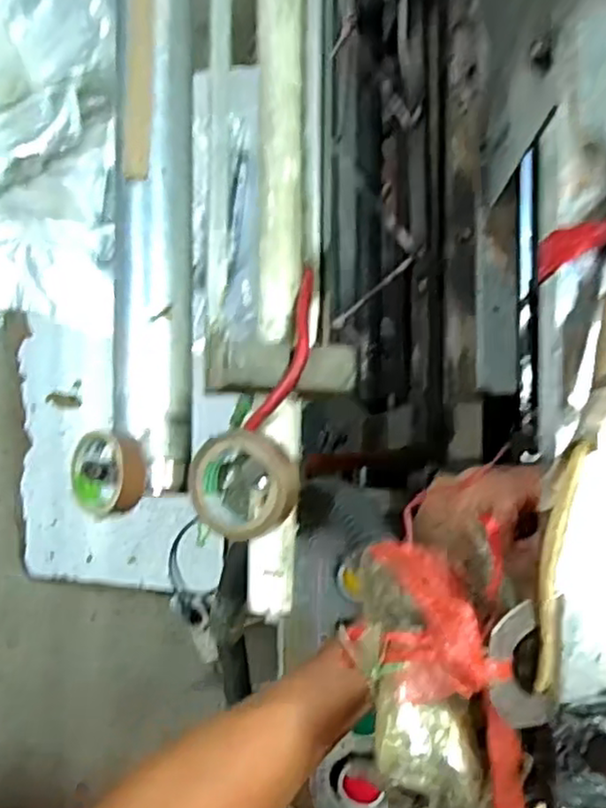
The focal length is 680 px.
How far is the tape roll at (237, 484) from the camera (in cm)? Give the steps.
Edge pixels: (243, 428), (243, 542)
Actual size ≈ 4.8 cm
Size in the image = 542 − 428 = 114 px
Distance from the camera = focal length × actual size ÷ size in the image = 680 × 4.8 ÷ 114 = 28.6 cm
